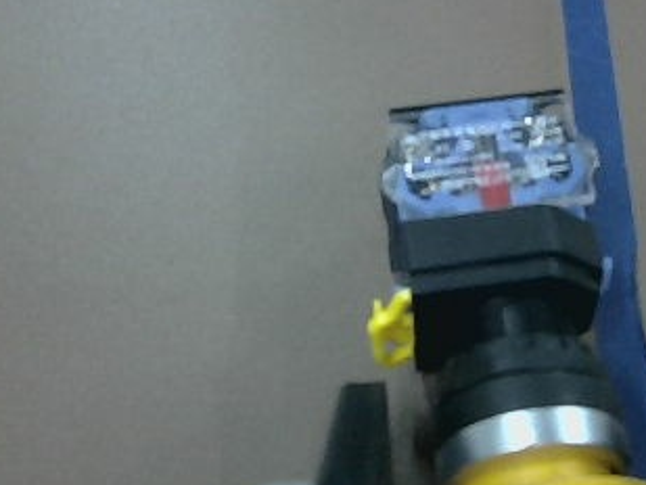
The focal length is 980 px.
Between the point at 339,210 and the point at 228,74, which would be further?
the point at 228,74

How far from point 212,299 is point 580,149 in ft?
0.243

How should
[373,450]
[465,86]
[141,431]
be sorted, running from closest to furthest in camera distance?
[373,450], [141,431], [465,86]

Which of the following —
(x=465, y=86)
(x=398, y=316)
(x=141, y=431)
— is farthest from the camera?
(x=465, y=86)

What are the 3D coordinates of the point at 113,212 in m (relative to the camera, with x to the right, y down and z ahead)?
(-0.041, -0.006, 0.201)

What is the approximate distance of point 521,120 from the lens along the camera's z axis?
6.61 inches

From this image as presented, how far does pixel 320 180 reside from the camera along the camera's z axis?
0.657 feet

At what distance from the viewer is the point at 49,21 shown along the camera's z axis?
0.755 feet

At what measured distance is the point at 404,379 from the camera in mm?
177

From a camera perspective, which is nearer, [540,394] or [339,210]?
[540,394]

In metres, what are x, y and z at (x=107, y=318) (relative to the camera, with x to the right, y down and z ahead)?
(-0.039, 0.014, 0.189)

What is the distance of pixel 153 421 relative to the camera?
0.178 metres

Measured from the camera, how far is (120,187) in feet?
0.670

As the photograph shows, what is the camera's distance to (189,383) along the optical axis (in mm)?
181

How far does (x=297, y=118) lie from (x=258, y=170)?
15 mm

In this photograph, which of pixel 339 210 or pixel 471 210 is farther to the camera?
pixel 339 210

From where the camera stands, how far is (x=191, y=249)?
19.5 centimetres

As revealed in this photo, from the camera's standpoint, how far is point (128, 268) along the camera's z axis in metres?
0.194

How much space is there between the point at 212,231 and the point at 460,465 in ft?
0.259

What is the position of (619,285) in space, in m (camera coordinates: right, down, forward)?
(0.056, 0.008, 0.181)

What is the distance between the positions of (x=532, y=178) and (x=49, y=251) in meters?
0.096

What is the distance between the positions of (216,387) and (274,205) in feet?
0.128

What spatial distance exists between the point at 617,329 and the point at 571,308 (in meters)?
0.026
